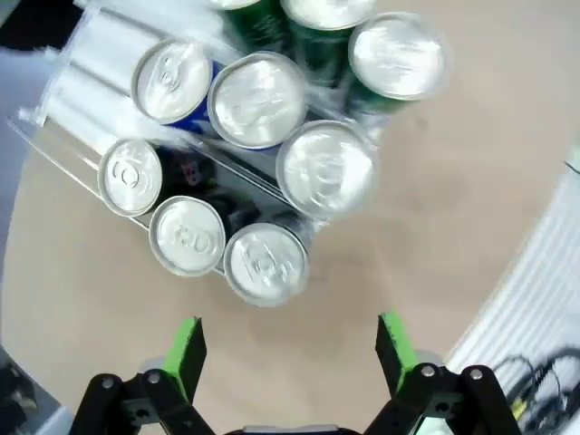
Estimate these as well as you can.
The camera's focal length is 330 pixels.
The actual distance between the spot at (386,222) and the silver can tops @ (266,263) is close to 6in.
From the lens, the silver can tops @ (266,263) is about 8in away.
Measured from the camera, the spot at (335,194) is 7in away.
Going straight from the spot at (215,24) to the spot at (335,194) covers 9in.
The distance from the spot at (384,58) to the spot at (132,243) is 12in.
